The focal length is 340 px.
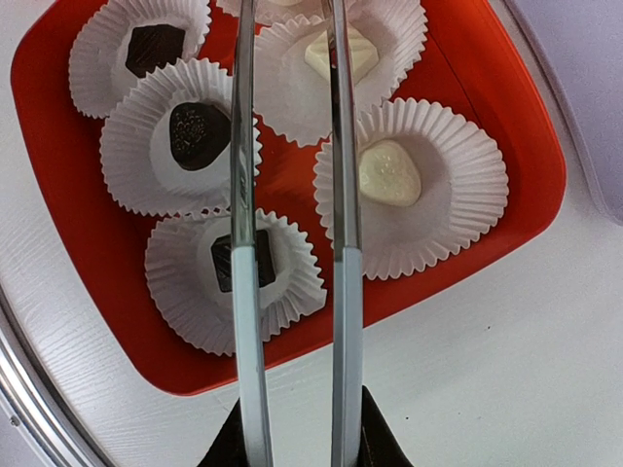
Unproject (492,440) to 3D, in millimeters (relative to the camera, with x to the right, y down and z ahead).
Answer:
(129, 142, 175)

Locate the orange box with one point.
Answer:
(115, 282)

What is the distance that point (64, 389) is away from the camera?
0.20 m

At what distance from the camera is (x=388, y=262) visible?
0.14 metres

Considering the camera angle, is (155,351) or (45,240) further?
(45,240)

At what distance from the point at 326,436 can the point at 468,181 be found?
0.17 metres

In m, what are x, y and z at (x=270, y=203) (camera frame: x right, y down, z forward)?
(-0.016, -0.015, 0.160)

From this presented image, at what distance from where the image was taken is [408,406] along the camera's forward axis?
0.571ft

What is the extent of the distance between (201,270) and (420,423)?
6.23 inches

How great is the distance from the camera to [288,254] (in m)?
0.16

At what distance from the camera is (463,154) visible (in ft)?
0.44

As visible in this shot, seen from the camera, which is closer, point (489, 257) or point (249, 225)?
point (249, 225)

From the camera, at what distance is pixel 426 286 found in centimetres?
11.1

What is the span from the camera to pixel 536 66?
5.30 inches

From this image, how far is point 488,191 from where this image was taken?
0.423 feet

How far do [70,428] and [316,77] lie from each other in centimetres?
31.6

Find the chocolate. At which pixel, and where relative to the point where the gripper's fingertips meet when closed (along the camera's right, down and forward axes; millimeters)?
(200, 135), offset (-47, -97, 49)

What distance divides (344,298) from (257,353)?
0.065 ft

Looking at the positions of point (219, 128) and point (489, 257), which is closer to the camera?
point (489, 257)
